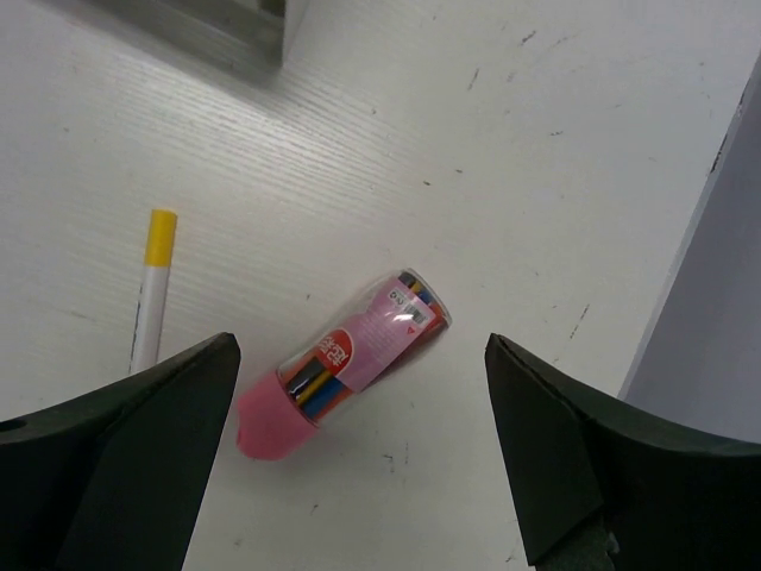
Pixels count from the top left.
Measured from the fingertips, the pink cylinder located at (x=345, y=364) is 10 cm away.
